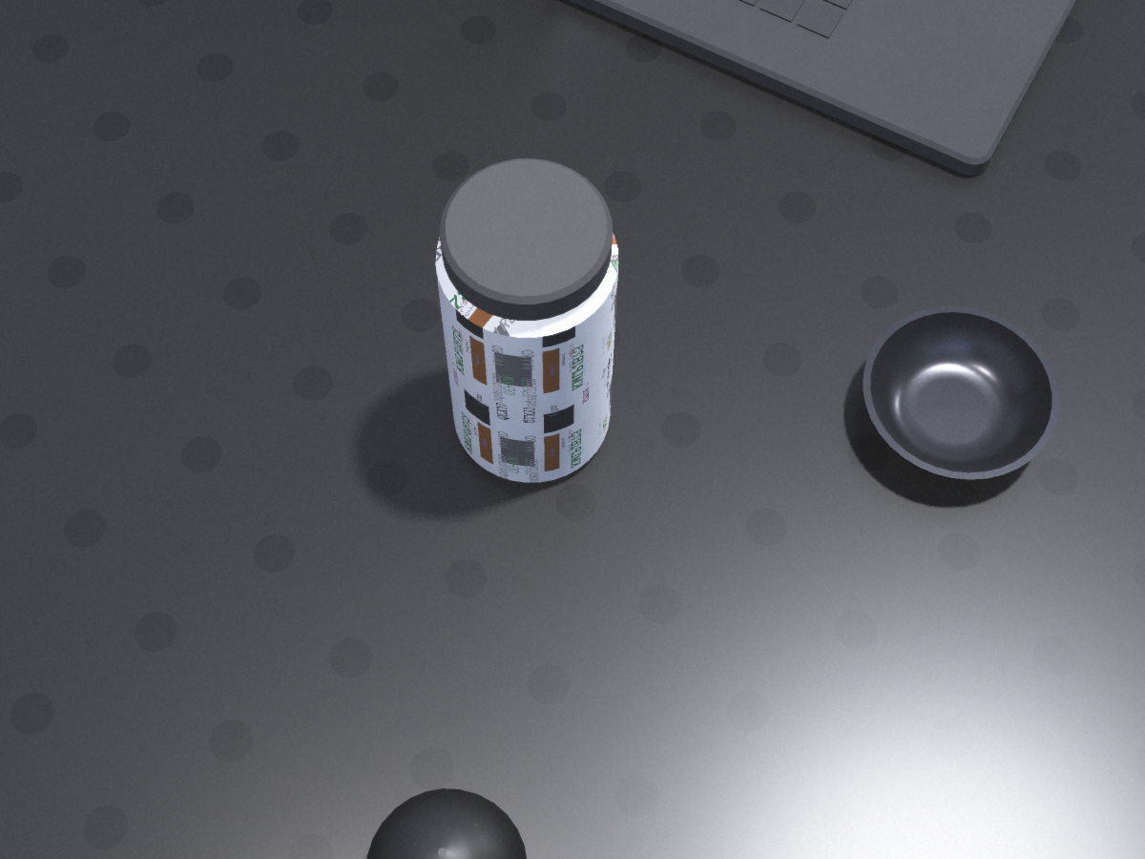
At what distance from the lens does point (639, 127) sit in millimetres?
796

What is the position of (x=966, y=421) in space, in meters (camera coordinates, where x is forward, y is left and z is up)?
(0.726, -0.162, 0.003)

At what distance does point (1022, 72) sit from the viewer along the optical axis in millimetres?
796

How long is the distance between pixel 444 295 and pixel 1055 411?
26.0 cm

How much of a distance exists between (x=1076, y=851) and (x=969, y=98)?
1.094ft

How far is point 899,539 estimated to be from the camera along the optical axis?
70.7 cm

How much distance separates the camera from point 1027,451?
702mm

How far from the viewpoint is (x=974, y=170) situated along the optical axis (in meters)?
0.780

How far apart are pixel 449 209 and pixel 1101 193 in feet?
1.083

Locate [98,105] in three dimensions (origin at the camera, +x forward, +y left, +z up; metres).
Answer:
(0.799, 0.214, 0.147)

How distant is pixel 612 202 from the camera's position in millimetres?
777

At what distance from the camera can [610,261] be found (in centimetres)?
61.4

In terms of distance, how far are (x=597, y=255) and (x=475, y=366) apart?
0.069 metres

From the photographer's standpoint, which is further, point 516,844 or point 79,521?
point 79,521

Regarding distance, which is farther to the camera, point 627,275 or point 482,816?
point 627,275

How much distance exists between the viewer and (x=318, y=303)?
75.4 centimetres

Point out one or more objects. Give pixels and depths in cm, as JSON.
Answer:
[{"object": "bowl", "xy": [961, 392], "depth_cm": 73.2}]
